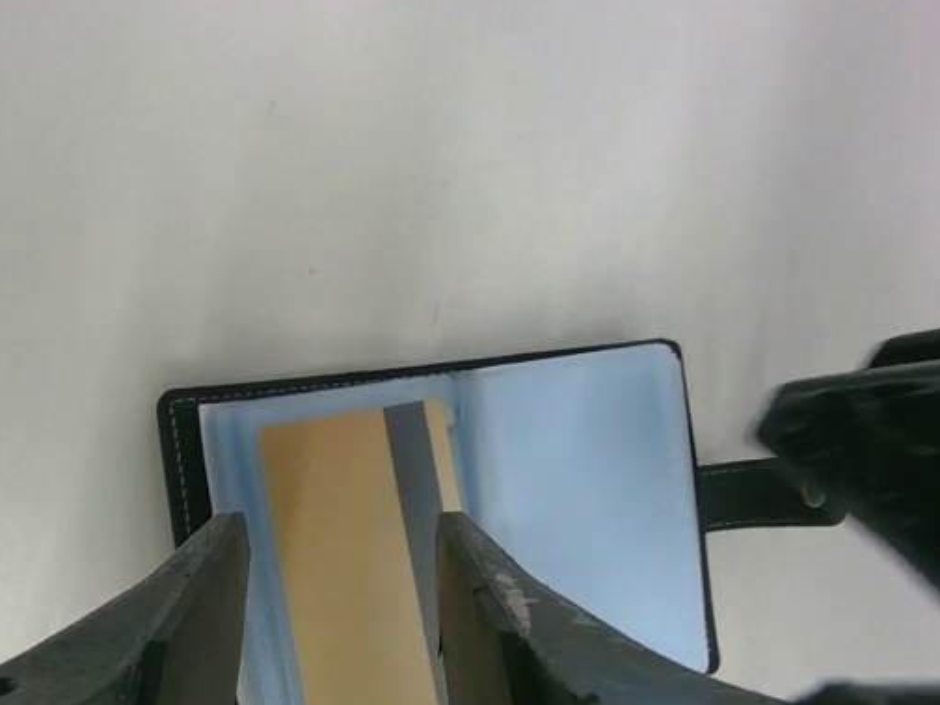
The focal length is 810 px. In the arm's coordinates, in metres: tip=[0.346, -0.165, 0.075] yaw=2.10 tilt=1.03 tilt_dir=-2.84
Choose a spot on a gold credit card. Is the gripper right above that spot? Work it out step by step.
Gold credit card: at (358, 465)
Spot straight below the gripper: (269, 528)
Error right in the picture ≈ 0.023 m
Error up in the picture ≈ 0.016 m
Picture right, in the arm's axes = (cos(yaw), sin(yaw)) = (cos(2.10), sin(2.10)) = (-0.505, 0.863)
Picture up, in the arm's axes = (-sin(yaw), cos(yaw)) = (-0.863, -0.505)
Move = error right * picture right + error up * picture up = 0.023 * (-0.505, 0.863) + 0.016 * (-0.863, -0.505) = (-0.025, 0.012) m
Target = tip + move = (0.346, -0.165) + (-0.025, 0.012) = (0.321, -0.153) m
Length of the move = sqrt((-0.025)^2 + 0.012^2) = 0.028 m
Lined up (within 0.02 m)? 0.028 >= 0.02, so no
